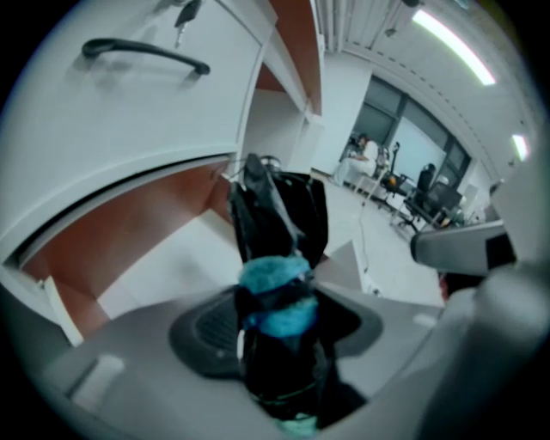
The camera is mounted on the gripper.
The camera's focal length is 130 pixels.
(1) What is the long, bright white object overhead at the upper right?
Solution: It is a ceiling light.
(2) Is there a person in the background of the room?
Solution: Yes, there is.
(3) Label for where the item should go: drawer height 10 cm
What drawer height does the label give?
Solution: The label gives a drawer height of 10 cm.
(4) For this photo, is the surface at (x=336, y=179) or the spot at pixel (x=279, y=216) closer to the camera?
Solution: spot at pixel (x=279, y=216)
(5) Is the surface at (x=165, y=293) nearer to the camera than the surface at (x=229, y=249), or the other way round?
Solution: surface at (x=165, y=293)
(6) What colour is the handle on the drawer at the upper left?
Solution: The drawer handle is black.
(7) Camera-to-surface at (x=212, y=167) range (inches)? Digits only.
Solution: 7.4
